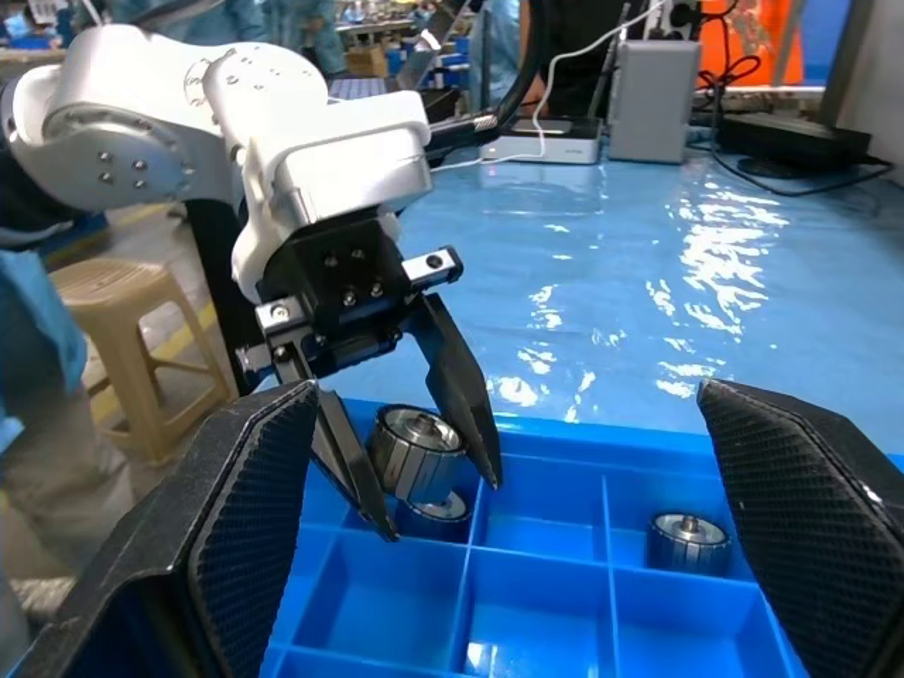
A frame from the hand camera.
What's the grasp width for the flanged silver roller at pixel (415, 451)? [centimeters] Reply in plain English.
To grasp the flanged silver roller at pixel (415, 451), the gripper must open about 3 cm.
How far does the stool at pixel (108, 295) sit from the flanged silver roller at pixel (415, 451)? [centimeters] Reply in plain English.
The segment joining the flanged silver roller at pixel (415, 451) and the stool at pixel (108, 295) has a length of 122 cm.
